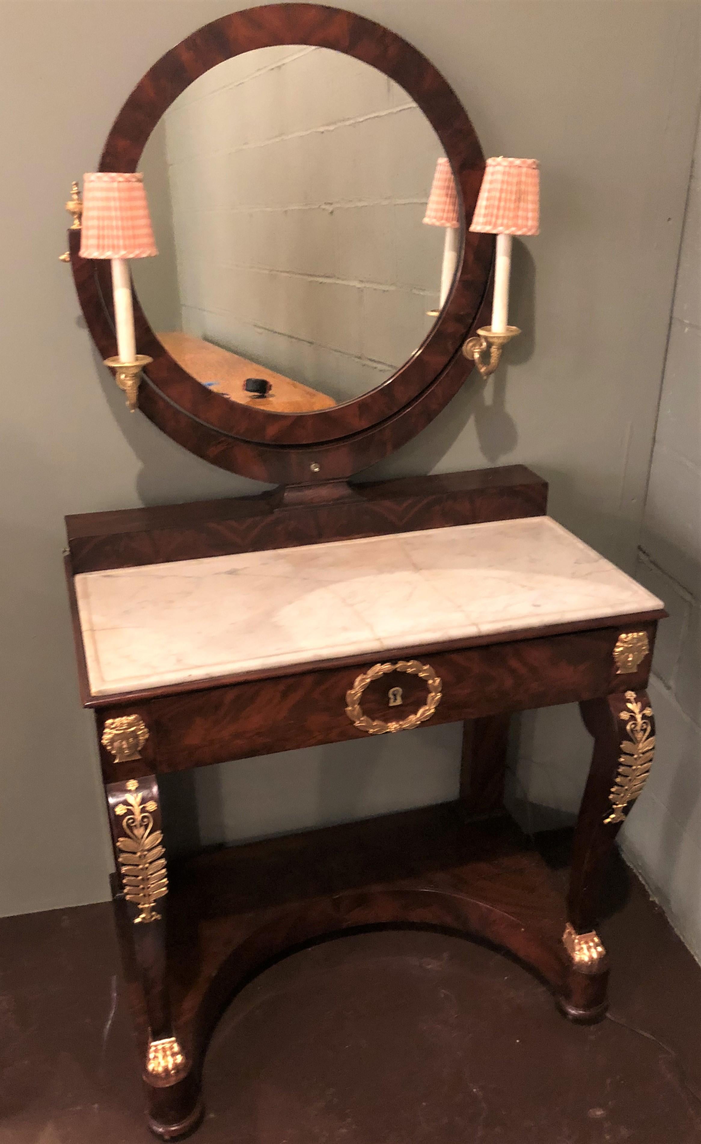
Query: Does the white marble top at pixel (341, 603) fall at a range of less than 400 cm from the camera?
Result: Yes.
